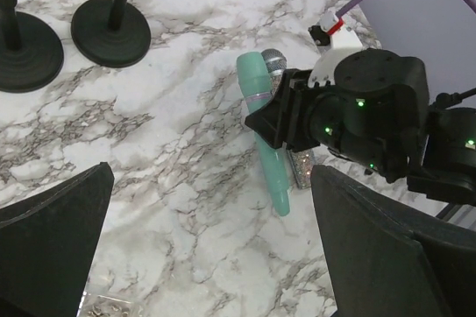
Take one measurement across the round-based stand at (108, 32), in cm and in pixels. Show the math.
Physical span ≈ 10.7 cm
Endpoints: (72, 21), (149, 45)
Apparent span = √((149 - 72)² + (45 - 21)²) = 81 px
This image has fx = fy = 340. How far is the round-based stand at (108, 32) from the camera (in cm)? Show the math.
Depth = focal length · physical span / apparent span = 340 · 10.7 / 81 = 44.9 cm
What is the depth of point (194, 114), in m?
0.51
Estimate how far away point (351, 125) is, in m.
0.32
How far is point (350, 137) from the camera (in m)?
0.35
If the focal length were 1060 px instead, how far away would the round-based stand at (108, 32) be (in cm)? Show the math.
Depth = focal length · physical span / apparent span = 1060 · 10.7 / 81 = 140.0 cm
